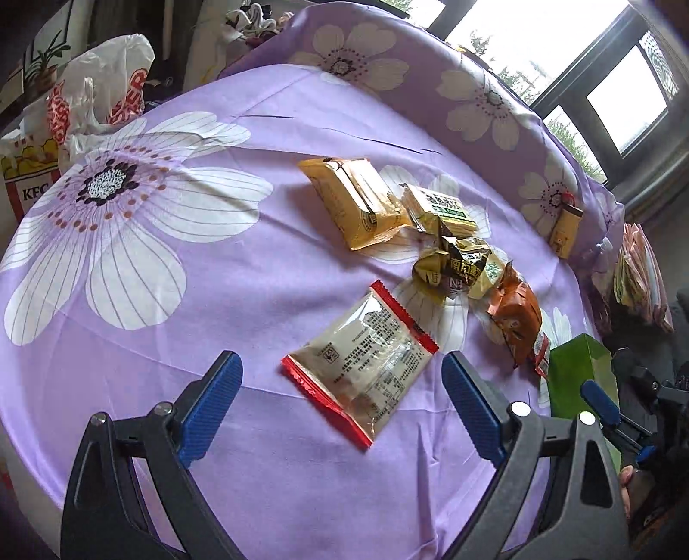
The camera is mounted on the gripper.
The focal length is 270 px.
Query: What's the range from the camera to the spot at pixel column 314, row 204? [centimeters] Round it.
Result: 21 centimeters
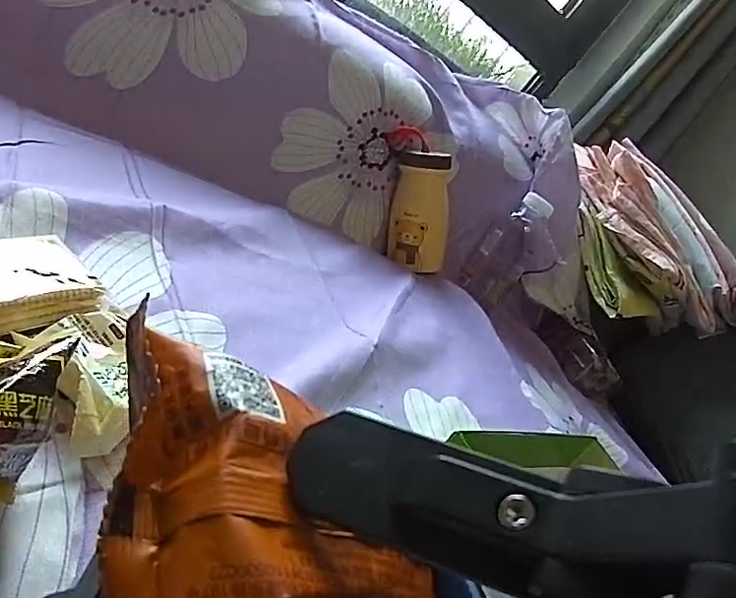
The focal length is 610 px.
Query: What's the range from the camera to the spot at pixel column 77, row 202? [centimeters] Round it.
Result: 35 centimeters
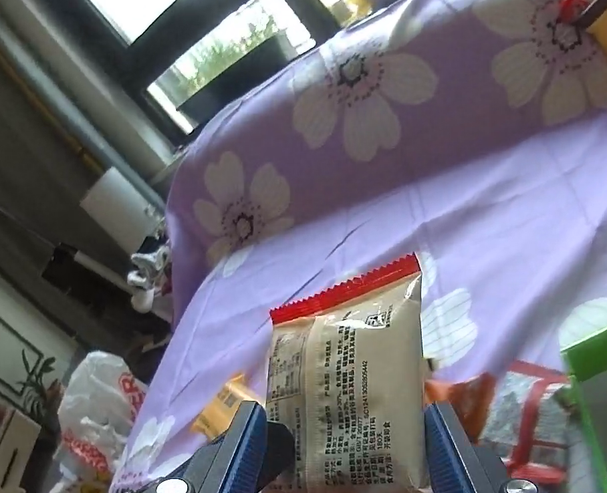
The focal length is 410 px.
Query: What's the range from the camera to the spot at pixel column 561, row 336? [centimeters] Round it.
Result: 24 centimeters
